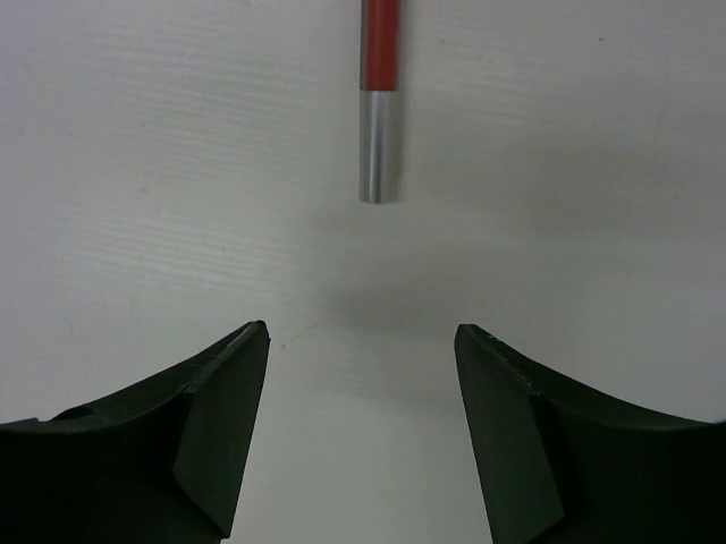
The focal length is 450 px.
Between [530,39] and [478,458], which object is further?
[530,39]

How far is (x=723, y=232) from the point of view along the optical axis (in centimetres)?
17.6

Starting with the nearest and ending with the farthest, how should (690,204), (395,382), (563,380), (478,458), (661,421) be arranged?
(661,421) < (563,380) < (478,458) < (690,204) < (395,382)

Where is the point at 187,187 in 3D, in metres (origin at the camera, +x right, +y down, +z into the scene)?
(-0.068, -0.033, 0.177)

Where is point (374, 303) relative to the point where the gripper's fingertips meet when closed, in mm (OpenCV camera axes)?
(7, -6, 48)

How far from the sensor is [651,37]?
5.78 inches

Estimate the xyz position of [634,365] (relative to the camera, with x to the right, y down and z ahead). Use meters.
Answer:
(0.129, 0.045, 0.206)

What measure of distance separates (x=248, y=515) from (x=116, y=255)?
17.6cm

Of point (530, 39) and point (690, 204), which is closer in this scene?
point (530, 39)

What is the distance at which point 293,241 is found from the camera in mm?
185

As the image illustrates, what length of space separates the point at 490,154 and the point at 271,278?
0.335ft

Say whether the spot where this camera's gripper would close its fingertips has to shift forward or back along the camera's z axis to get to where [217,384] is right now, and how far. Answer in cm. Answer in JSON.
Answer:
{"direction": "back", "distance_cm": 4.9}

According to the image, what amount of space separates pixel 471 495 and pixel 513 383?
0.632ft

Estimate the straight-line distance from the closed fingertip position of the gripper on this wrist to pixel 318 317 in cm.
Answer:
5.6

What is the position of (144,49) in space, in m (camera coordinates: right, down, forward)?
(-0.075, -0.077, 0.155)

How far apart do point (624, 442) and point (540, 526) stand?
0.117 feet

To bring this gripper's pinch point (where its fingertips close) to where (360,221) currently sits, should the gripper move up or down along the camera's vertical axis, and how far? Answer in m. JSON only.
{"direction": "up", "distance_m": 0.040}

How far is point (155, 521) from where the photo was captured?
0.240 ft

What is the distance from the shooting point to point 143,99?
6.38 inches

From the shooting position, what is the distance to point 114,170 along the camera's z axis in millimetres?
175

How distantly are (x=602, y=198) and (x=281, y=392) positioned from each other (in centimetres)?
16.8

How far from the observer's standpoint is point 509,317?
0.198m

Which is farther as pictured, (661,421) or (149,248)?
(149,248)

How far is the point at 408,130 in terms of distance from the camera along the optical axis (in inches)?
6.43

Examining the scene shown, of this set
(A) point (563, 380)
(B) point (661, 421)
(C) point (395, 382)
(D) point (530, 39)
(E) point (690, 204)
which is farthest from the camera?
(C) point (395, 382)

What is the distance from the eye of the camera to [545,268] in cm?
18.6

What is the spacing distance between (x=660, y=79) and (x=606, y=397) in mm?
126
